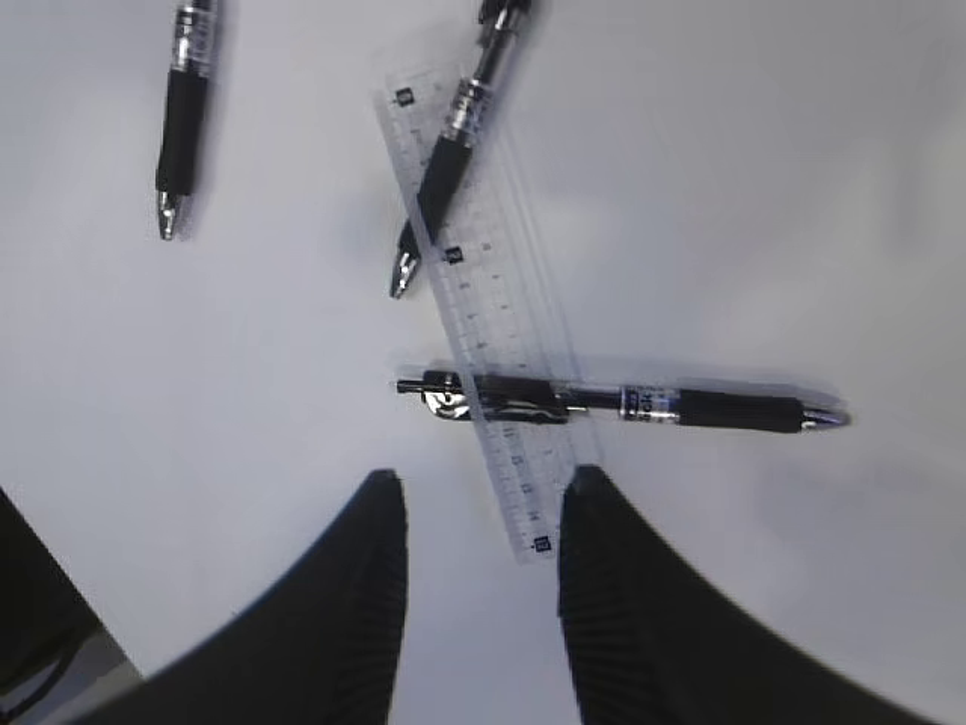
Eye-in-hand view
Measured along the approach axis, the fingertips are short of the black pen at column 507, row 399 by eleven centimetres.
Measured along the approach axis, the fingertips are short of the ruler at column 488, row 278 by thirteen centimetres.
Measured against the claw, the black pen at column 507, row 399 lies right.
